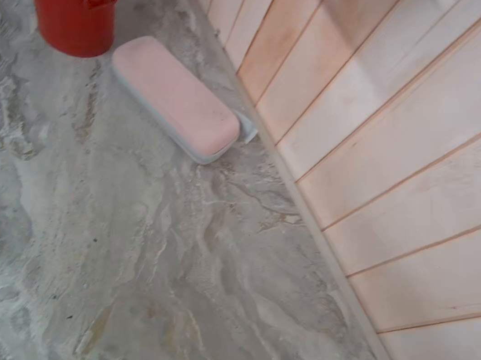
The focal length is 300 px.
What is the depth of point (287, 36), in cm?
40.2
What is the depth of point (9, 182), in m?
0.306
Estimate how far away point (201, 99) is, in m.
0.375
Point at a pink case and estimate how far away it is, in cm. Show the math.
Location: (203, 126)
Endpoints: (124, 44), (226, 149)
Apparent size = √((226 - 124)² + (149 - 44)²) = 146 px
True size ≈ 17.4 cm
Distance from the camera = focal length · true size / apparent size = 300 · 17.4 / 146 = 35.8 cm
